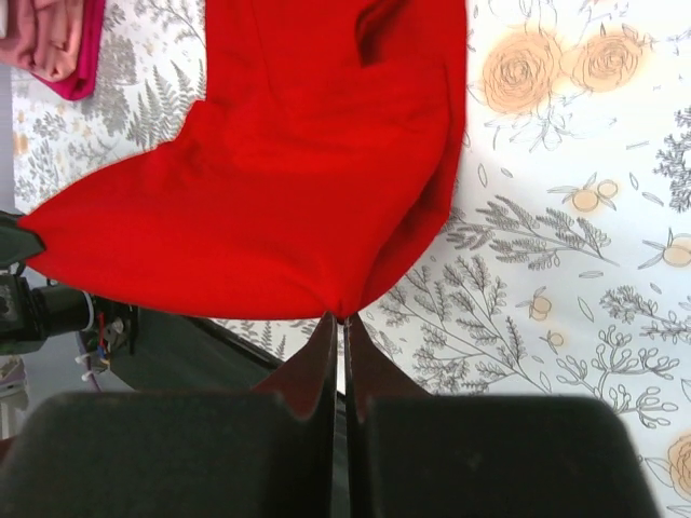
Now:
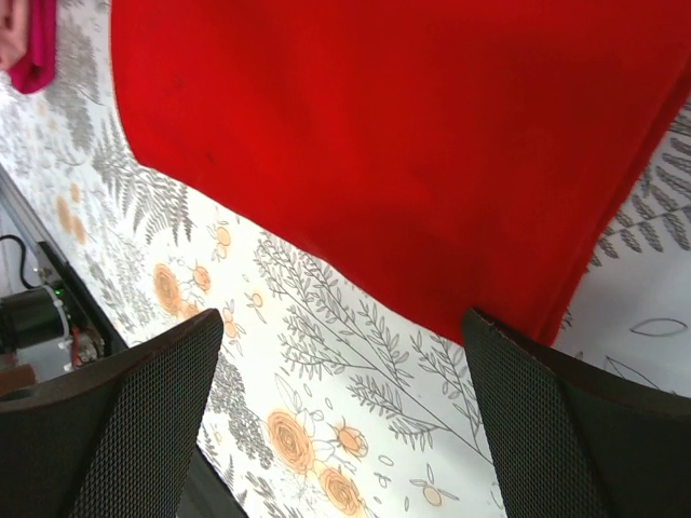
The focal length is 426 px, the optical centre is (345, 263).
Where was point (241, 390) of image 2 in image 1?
hidden
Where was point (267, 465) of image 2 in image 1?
hidden
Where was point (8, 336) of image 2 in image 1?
[42, 318]
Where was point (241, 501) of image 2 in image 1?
[281, 354]
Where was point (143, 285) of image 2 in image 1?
hidden
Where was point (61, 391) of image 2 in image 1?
on the gripper
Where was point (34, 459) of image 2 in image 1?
on the gripper
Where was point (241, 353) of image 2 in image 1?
hidden
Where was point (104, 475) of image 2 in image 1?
on the gripper
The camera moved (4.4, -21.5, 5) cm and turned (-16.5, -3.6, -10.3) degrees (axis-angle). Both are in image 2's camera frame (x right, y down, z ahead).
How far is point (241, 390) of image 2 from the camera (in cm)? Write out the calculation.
Match in image 1: hidden, so can't triangulate
Estimated depth ≈ 27.6 cm
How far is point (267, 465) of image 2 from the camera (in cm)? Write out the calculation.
Match in image 1: hidden, so can't triangulate
Estimated depth ≈ 27.7 cm
